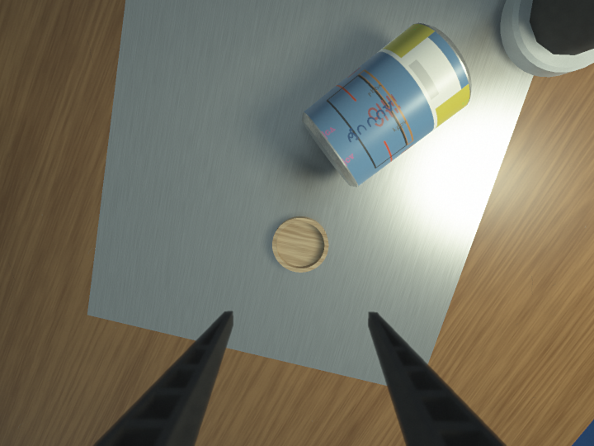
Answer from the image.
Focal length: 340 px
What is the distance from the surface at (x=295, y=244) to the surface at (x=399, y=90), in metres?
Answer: 0.165
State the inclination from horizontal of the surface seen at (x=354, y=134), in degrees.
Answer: 0
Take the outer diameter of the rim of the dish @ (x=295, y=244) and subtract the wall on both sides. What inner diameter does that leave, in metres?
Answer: 0.046
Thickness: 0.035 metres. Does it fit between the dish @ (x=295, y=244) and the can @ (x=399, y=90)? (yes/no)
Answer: Yes.
